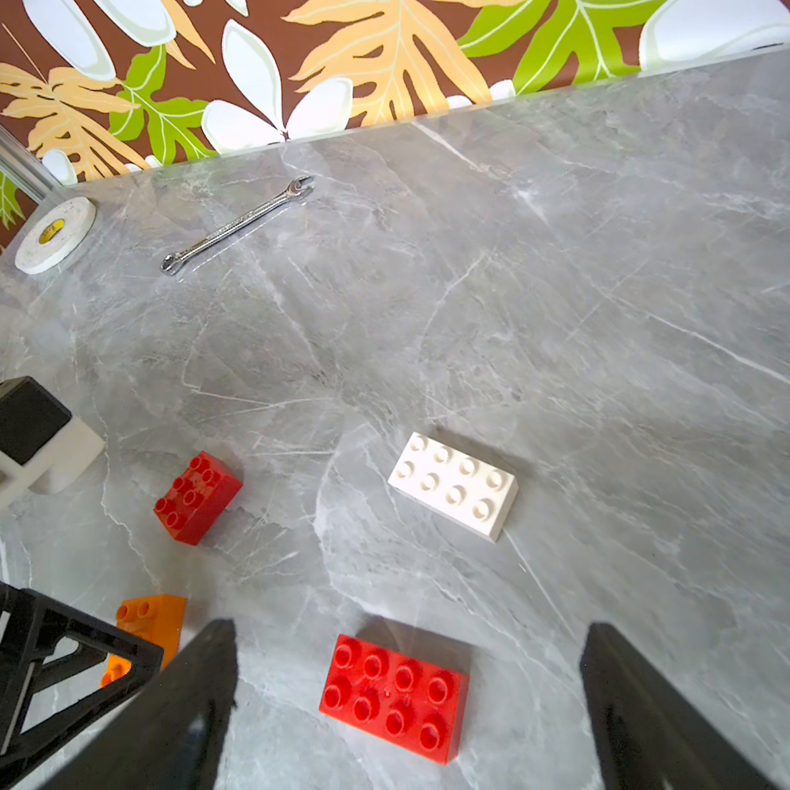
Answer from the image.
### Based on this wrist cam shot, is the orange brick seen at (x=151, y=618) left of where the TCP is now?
Yes

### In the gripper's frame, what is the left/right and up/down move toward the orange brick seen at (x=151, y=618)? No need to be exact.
Shift 6in to the left and 5in down.

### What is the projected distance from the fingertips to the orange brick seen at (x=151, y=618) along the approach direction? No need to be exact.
5in along the approach axis.

